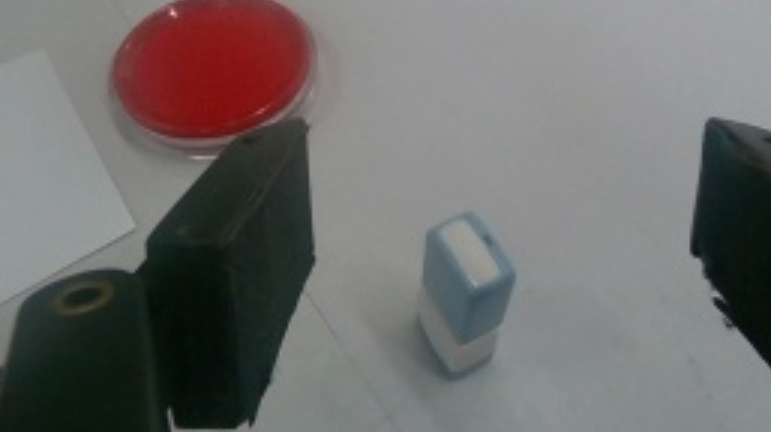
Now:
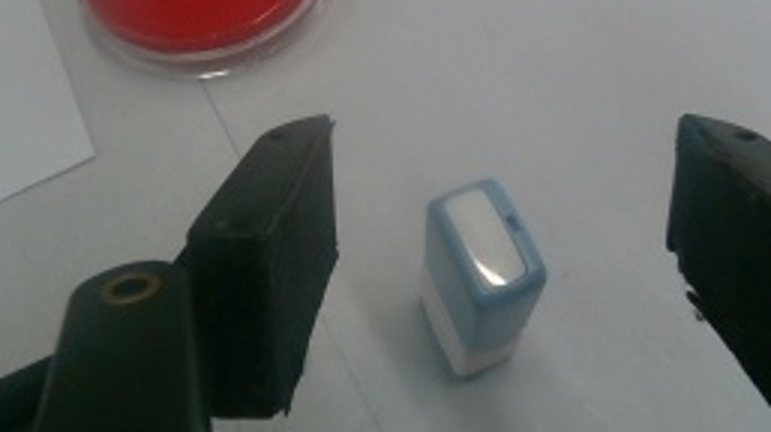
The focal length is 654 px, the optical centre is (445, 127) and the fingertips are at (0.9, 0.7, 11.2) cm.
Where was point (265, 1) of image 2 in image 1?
[268, 93]
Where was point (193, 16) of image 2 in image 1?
[208, 108]
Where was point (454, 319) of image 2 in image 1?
[448, 321]
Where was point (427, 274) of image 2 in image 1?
[424, 291]
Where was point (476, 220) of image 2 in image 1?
[464, 241]
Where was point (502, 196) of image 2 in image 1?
[479, 222]
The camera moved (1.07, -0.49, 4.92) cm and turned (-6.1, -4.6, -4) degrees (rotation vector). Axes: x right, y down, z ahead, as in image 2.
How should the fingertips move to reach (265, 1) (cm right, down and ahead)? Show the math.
Match in image 1: (268, 93)
Lens distortion: small
Corrected for the turn = (268, 93) rotated by (6.1, 4.6, 4) degrees = (327, 13)
Disparity in x = 327 - 265 = 62 px
Pixels from centre = 327 - 445 = -118 px
Depth = (focal length * move right - pixels from centre * move ahead) / disparity = (654 * 1.07 - (-118) * 4.92) / 62 = (699.78 - (-580.56)) / 62 = 1280.34 / 62 = 20.7 cm
Right of the camera = (x - centre x) * depth / focal length = (265 - 445) * 20.7 / 654 = -5.7 cm
Down from the camera = (y - centre y) * depth / focal length = (1 - 127) * 20.7 / 654 = -4.0 cm
Offset = (right, down, depth) - fingertips = (-5.7, -4.0, 20.7) - (0.9, 0.7, 11.2) = (-6.6, -4.7, 9.5) cm
Between the fingers? no
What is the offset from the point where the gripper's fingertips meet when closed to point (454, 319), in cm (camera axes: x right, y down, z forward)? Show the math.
Match in image 1: (448, 321)
Lens distortion: small
Corrected for the turn = (448, 321) rotated by (6.1, 4.6, 4) degrees = (489, 249)
Disparity in y = 249 - 319 = -70 px
Pixels from centre = 249 - 127 = 122 px
Depth = (focal length * move down - pixels from centre * move ahead) / disparity = (654 * (-0.49) - 122 * 4.92) / (-70) = (-320.46 - 600.24) / (-70) = -920.7 / (-70) = 13.2 cm
Right of the camera = (x - centre x) * depth / focal length = (454 - 445) * 13.2 / 654 = 0.2 cm
Down from the camera = (y - centre y) * depth / focal length = (319 - 127) * 13.2 / 654 = 3.9 cm
Offset = (right, down, depth) - fingertips = (0.2, 3.9, 13.2) - (0.9, 0.7, 11.2) = (-0.7, 3.2, 2.0) cm
Between the fingers? no
